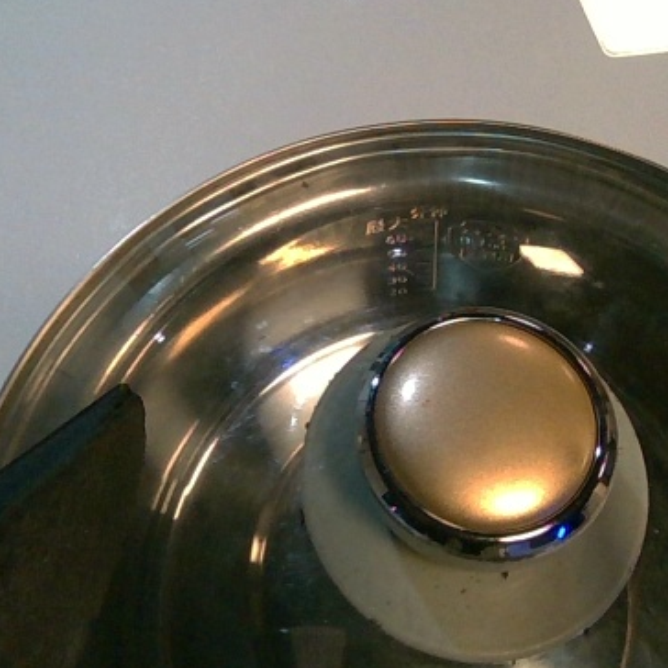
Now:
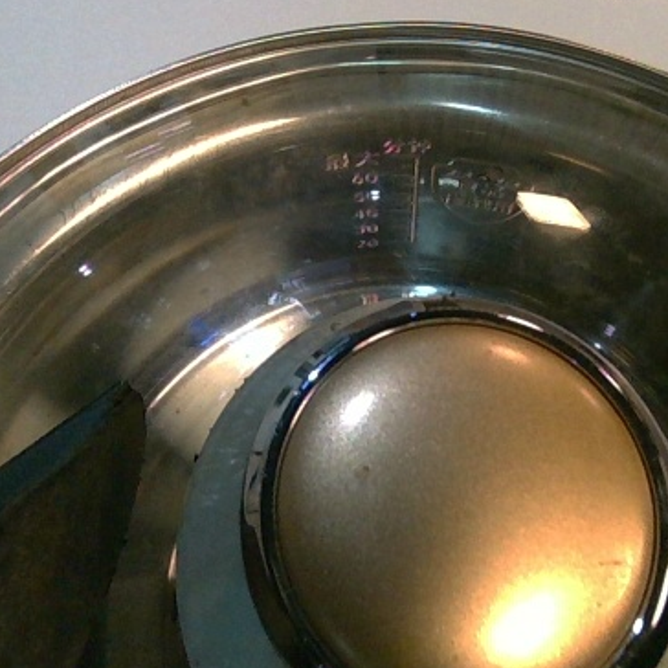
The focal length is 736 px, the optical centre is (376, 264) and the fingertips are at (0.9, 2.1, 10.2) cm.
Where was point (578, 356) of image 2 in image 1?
[555, 338]
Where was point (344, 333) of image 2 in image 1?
[405, 333]
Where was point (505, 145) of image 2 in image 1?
[504, 209]
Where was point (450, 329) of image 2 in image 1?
[474, 324]
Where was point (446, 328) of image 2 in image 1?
[472, 324]
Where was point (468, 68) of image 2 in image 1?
[473, 152]
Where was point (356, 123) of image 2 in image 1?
[389, 197]
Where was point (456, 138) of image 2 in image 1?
[465, 205]
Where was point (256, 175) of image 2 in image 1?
[314, 238]
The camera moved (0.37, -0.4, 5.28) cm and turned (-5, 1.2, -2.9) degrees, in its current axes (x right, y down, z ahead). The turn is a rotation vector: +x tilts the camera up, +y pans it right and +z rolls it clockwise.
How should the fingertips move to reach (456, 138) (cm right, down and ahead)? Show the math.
In image 1: (465, 205)
Lens distortion: small
Corrected for the turn = (465, 205) rotated by (5, -1.2, 2.9) degrees = (455, 144)
Shift in y = 144 − 138 = 6 px, too small to triangulate
Depth by eye ≈ 18.8 cm
Right of the camera = (x − centre x) × depth ÷ focal length = (456 − 376) × 18.8 ÷ 736 = 2.0 cm
Down from the camera = (y − centre y) × depth ÷ focal length = (138 − 264) × 18.8 ÷ 736 = -3.2 cm
From the fingertips = (right, down, depth) − fingertips = (2.0, -3.2, 18.8) − (0.9, 2.1, 10.2) = (1.1, -5.3, 8.6) cm
Between the fingers? no
